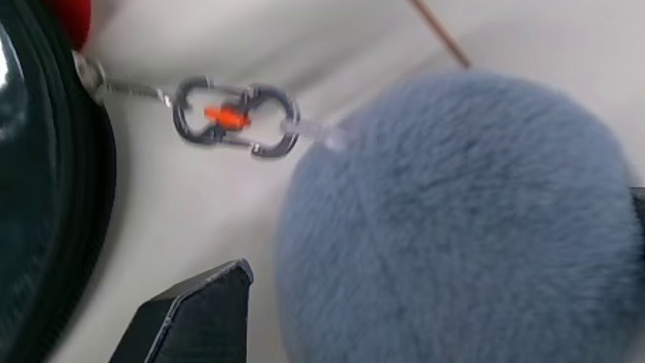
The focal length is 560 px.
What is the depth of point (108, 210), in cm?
12.8
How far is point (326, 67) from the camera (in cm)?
15.3
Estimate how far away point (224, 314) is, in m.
0.086
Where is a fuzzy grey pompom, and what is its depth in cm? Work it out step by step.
Pixel: (469, 277)
Endpoints: (279, 312), (643, 259)
Size in the image = √((643 − 279)² + (312 − 259)²) = 368 px
Actual size ≈ 5.9 cm
Depth = focal length × actual size ÷ size in the image = 560 × 5.9 ÷ 368 = 9.0 cm
